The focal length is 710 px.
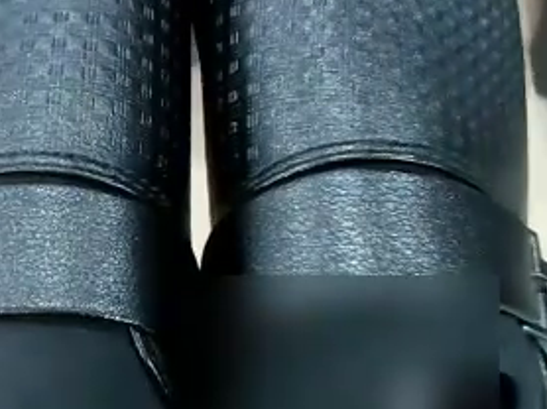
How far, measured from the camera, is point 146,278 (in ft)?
0.367

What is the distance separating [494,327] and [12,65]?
0.299ft

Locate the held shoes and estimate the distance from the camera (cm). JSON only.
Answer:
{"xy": [95, 54], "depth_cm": 12.2}

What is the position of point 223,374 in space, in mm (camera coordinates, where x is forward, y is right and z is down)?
(106, -7, 26)

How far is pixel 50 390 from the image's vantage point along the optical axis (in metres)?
0.098

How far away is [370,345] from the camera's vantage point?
0.337ft

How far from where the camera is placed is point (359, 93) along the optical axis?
4.90 inches

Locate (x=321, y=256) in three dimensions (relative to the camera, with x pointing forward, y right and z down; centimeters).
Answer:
(11.7, 0.8, 0.9)

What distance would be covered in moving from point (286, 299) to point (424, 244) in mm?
26

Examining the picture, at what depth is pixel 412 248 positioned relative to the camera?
0.116m

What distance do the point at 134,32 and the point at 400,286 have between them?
0.218 feet

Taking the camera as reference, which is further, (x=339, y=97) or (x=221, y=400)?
(x=339, y=97)

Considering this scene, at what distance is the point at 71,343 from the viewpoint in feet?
0.334

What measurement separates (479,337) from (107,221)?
61 mm

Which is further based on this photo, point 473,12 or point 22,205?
point 473,12

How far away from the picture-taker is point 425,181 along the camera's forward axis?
121 millimetres

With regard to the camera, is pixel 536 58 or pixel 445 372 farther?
pixel 536 58

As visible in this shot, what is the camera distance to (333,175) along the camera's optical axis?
0.397 ft
